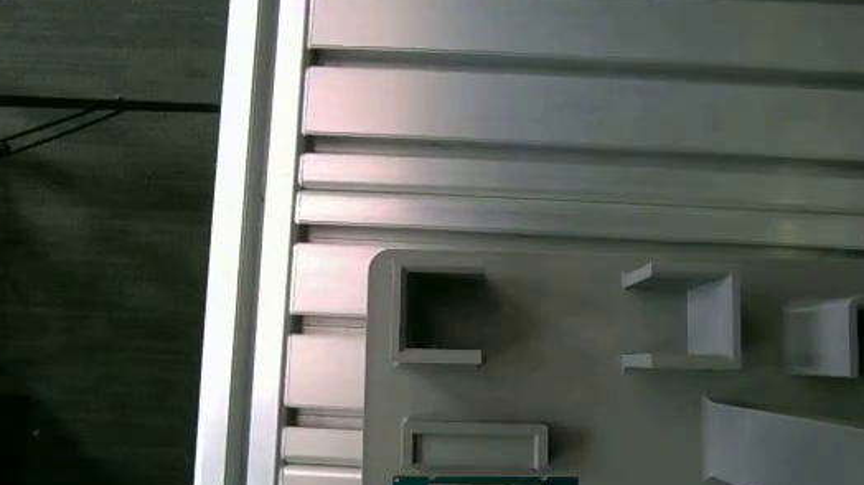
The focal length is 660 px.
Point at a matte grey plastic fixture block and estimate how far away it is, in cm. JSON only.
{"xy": [853, 337], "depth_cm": 23.2}
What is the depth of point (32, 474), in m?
1.096
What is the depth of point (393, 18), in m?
0.290
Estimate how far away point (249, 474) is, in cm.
27.7
